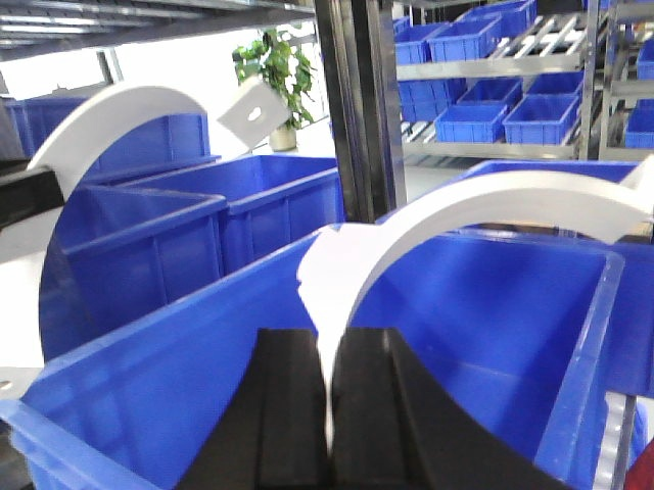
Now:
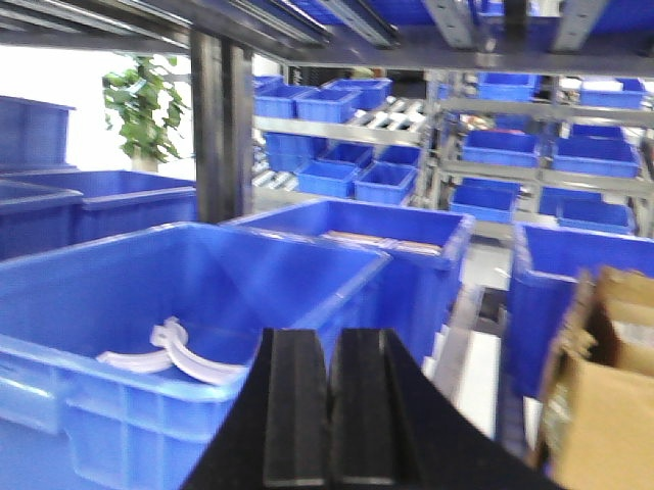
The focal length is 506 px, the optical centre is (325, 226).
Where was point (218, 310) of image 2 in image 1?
[385, 321]
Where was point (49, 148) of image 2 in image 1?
[192, 141]
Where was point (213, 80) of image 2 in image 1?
[345, 43]
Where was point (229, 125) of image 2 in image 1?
[369, 93]
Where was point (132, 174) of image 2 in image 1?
[272, 158]
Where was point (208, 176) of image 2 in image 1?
[352, 153]
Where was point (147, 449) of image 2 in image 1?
out of view
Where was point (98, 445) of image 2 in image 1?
out of view
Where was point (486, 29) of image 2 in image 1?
out of view
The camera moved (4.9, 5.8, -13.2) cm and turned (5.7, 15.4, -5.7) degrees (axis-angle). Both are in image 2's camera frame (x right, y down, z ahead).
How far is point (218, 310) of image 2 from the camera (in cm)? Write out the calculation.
In image 1: (385, 321)
Lens distortion: small
Without the rotation = (385, 321) rotated by (-5.7, -15.4, 5.7) degrees = (235, 374)
Disparity in y = 374 - 310 = 64 px
Pixels from centre = 374 - 226 = 148 px
Depth = (focal length · move down - pixels from centre · move ahead) / disparity = (506 · 5.8 - 148 · (-13.2)) / 64 = (2934.8 - (-1953.6)) / 64 = 4888.4 / 64 = 76.4 cm
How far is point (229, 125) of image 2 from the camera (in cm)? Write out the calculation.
In image 1: (369, 93)
Lens distortion: small
Without the rotation = (369, 93) rotated by (-5.7, -15.4, 5.7) degrees = (243, 143)
Disparity in y = 143 - 125 = 18 px
Pixels from centre = 143 - 226 = -83 px
Depth = (focal length · move down - pixels from centre · move ahead) / disparity = (506 · 5.8 - (-83) · (-13.2)) / 18 = (2934.8 - 1095.6) / 18 = 1839.2 / 18 = 102.2 cm
